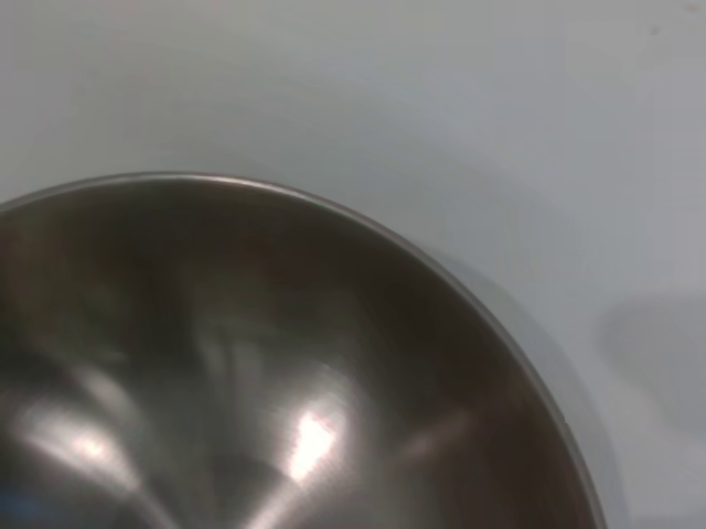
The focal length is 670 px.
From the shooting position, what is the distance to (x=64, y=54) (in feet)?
1.01

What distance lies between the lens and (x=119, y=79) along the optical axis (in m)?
0.30

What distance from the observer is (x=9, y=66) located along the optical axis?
305mm

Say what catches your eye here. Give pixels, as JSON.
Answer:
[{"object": "bowl", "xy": [255, 376]}]

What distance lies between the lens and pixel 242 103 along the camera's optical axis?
29.8 centimetres

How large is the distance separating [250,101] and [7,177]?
108mm

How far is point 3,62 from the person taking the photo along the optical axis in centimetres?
30.6

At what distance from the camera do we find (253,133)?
0.29 meters

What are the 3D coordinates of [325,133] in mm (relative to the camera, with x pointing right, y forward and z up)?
(-15, 293, 58)

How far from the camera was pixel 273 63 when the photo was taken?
305 mm

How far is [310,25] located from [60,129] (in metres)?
0.12

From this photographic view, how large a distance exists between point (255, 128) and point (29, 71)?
10.7cm

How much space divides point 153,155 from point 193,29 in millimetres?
67

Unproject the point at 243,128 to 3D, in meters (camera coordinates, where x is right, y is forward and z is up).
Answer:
(-0.051, 0.294, 0.061)

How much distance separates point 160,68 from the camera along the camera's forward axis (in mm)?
304
